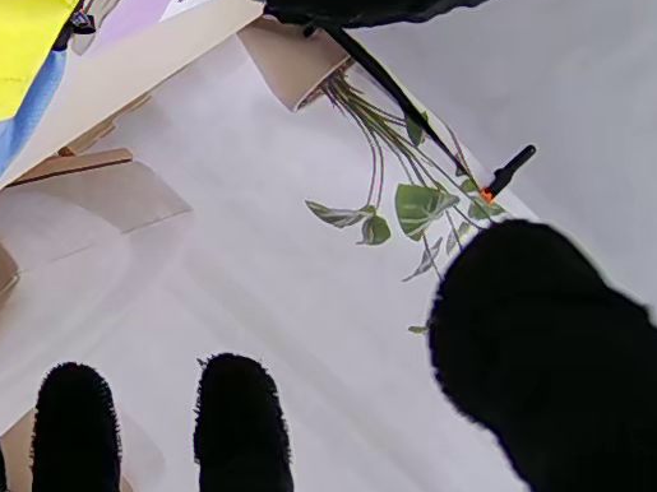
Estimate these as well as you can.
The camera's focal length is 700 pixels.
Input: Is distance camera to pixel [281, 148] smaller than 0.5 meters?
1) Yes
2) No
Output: 2)
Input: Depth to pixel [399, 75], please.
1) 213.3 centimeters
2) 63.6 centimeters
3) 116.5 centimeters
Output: 3)
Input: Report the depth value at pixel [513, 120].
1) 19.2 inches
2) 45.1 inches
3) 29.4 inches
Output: 2)
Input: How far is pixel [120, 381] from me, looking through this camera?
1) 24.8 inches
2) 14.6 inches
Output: 1)
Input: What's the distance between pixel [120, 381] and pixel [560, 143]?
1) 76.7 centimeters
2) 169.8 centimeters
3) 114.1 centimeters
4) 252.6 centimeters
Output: 1)
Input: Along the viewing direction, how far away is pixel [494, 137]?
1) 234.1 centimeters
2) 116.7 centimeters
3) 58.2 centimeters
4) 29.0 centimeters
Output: 2)
